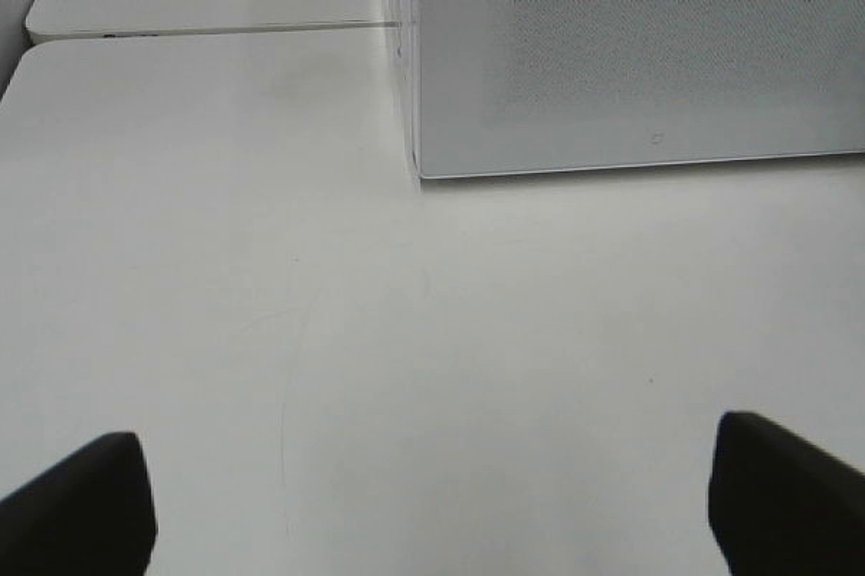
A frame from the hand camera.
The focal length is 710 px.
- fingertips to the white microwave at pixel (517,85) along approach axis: 392 mm.
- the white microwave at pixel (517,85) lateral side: Right.
